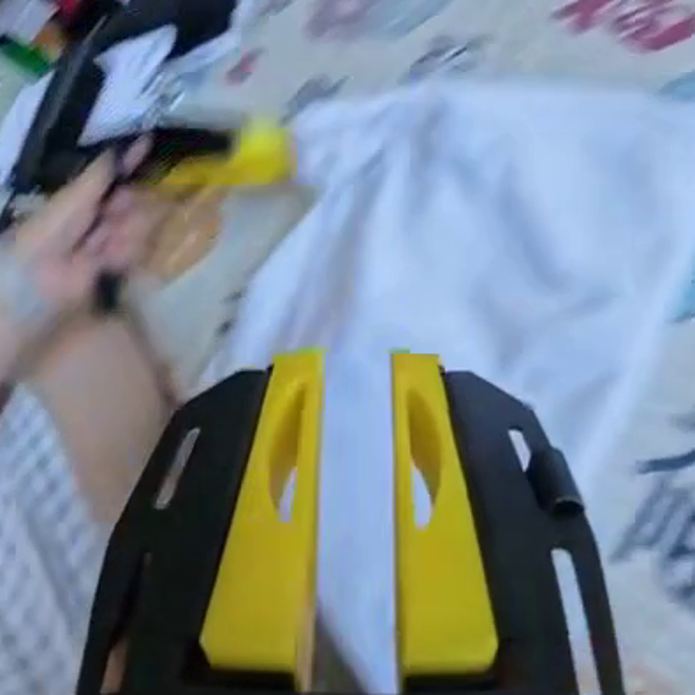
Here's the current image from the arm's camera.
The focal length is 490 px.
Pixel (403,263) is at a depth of 26.9 cm.
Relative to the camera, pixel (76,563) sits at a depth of 29.6 cm.
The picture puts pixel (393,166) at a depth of 28.6 cm.
